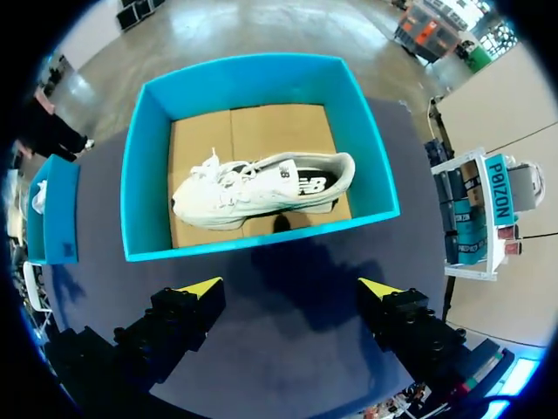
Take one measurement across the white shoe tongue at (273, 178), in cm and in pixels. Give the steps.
Actual size ≈ 5.6 cm
Endpoints: (255, 178), (297, 178)
Size in the image = 297 - 255 = 42 px
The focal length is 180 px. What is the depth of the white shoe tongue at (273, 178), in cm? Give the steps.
Depth = focal length × actual size / size in the image = 180 × 5.6 / 42 = 24.0 cm
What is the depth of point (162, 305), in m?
0.066
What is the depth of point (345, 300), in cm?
33.7
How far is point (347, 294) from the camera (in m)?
0.339
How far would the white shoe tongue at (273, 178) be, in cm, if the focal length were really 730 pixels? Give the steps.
Depth = focal length × actual size / size in the image = 730 × 5.6 / 42 = 97.3 cm
